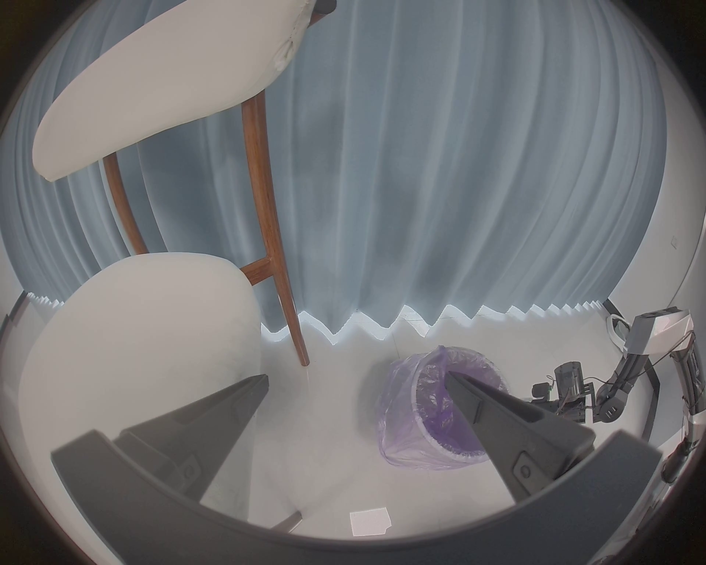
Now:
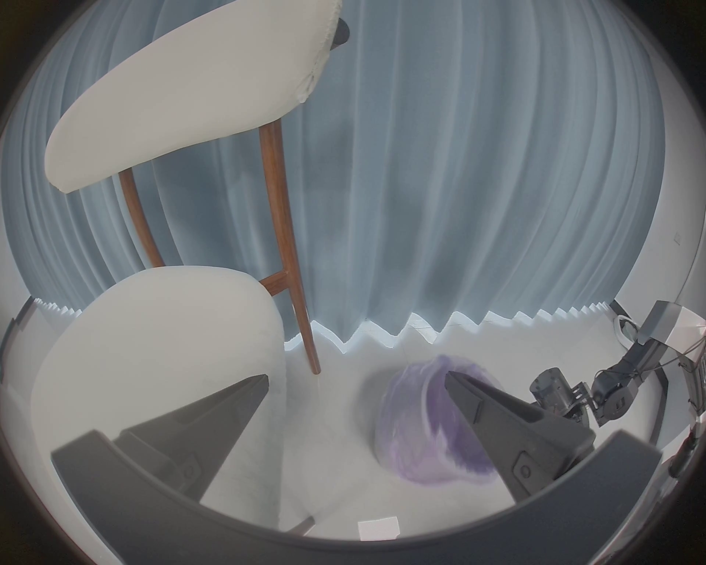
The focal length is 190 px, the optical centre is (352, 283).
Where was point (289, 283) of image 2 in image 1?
[273, 271]
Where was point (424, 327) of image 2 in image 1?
[416, 320]
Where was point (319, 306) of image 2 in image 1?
[308, 296]
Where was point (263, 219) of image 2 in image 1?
[249, 205]
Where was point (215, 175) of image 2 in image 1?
[201, 160]
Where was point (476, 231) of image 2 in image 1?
[471, 222]
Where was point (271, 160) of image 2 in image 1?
[253, 139]
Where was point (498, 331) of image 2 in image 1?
[491, 326]
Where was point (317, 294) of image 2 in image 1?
[306, 284]
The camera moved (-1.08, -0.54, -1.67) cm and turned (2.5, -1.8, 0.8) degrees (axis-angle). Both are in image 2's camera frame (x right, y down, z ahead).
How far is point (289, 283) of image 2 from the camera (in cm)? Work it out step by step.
Match in image 1: (273, 271)
Lens distortion: small
Corrected for the turn = (273, 271) rotated by (-2.5, 1.8, -0.8) degrees = (280, 280)
Disparity in x = 280 - 289 = -9 px, too small to triangulate
Depth ≈ 31.5 cm
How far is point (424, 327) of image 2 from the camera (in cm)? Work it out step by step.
Match in image 1: (416, 320)
Lens distortion: small
Corrected for the turn = (416, 320) rotated by (-2.5, 1.8, -0.8) degrees = (424, 328)
Disparity in y = 328 - 327 = 1 px, too small to triangulate
Depth ≈ 79.0 cm
